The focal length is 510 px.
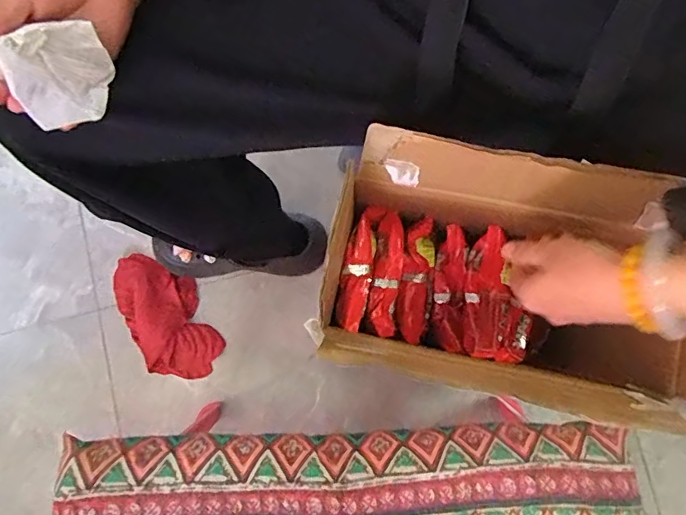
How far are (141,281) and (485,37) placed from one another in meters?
0.657

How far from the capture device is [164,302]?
830 mm

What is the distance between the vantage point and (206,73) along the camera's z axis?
1.414 feet

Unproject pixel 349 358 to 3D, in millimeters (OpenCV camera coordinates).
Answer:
(5, 78, 392)

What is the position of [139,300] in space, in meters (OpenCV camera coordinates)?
(-0.330, 0.071, 0.827)

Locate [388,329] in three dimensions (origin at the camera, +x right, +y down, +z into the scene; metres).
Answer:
(0.050, 0.079, 0.561)

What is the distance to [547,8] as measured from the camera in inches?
14.81

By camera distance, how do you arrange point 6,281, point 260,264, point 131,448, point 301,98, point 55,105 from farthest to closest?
1. point 6,281
2. point 260,264
3. point 301,98
4. point 131,448
5. point 55,105

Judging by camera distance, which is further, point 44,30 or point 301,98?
point 301,98

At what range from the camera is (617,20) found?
355 mm

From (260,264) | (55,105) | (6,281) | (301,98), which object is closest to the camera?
(55,105)

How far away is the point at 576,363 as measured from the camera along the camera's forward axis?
83.0cm

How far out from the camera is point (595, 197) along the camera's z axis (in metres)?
0.419

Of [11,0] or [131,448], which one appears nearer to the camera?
[11,0]

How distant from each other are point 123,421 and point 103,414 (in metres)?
0.044

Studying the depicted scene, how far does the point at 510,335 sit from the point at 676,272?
0.876ft

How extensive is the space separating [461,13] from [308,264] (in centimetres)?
50.9

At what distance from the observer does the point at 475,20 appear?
0.406 metres

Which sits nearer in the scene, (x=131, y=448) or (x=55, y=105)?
(x=55, y=105)

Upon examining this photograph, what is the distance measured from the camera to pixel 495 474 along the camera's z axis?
37.3cm

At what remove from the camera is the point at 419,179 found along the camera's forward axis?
439mm

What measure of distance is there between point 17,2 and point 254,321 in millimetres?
593

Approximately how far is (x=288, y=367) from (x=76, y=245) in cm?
42.1
